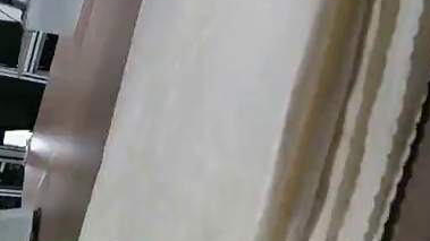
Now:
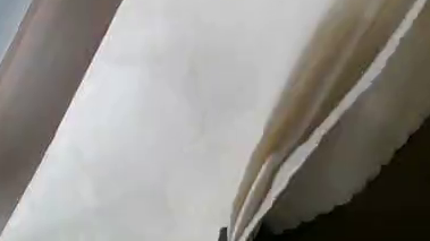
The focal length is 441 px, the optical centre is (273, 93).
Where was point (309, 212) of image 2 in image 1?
out of view
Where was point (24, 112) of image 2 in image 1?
[119, 78]
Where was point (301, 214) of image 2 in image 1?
out of view
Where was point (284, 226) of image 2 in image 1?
out of view
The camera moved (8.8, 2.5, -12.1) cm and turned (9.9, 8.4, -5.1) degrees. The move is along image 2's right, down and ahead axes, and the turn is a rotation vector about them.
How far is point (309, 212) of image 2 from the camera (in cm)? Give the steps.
Same point in image 1: out of view, so can't triangulate
Estimated depth ≈ 15.2 cm
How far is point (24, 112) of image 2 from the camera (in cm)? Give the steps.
Same point in image 1: (119, 78)
Lens distortion: small
Without the rotation = (119, 78) rotated by (-9.9, -8.4, 5.1) degrees = (39, 138)
Shift in y = 138 − 112 = 26 px
Pixels from centre = 138 − 93 = 45 px
Depth = (focal length × move down − pixels from centre × move ahead) ÷ shift = (441 × 2.5 − 45 × (-12.1)) ÷ 26 = (1102.5 − (-544.5)) ÷ 26 = 1647 ÷ 26 = 63.3 cm
